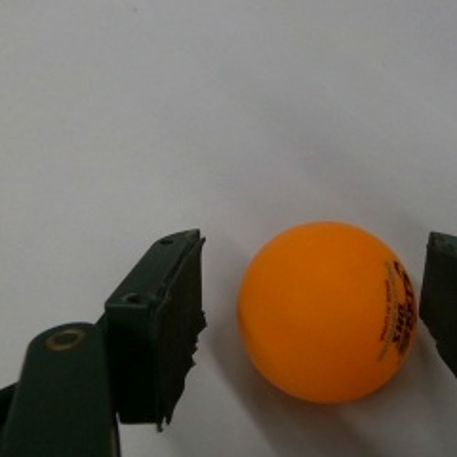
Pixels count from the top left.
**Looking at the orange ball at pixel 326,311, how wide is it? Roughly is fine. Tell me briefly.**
The width across the orange ball at pixel 326,311 works out to 4 centimeters.

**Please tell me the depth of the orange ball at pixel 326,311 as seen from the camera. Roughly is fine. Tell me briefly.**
The orange ball at pixel 326,311 has a depth from the camera of 8 centimeters.

